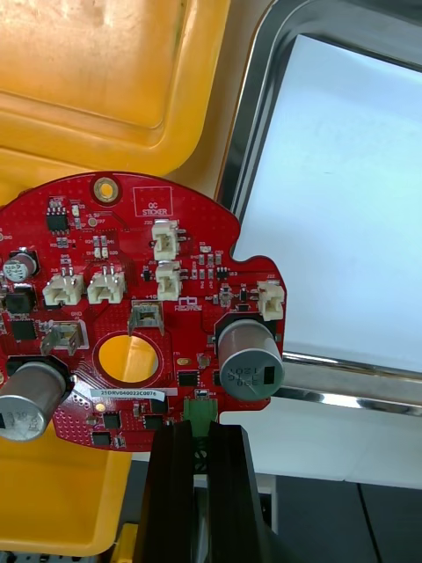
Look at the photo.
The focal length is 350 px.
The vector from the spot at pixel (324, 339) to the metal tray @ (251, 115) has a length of 18.6 cm.
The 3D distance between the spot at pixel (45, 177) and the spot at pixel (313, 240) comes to 17.7 cm.
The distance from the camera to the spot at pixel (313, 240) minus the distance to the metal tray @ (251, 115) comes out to 6.1 cm.
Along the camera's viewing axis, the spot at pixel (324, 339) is 28.4 cm out.
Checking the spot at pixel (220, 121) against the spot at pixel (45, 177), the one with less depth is the spot at pixel (45, 177).
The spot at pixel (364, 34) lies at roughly 18.7 cm from the camera.
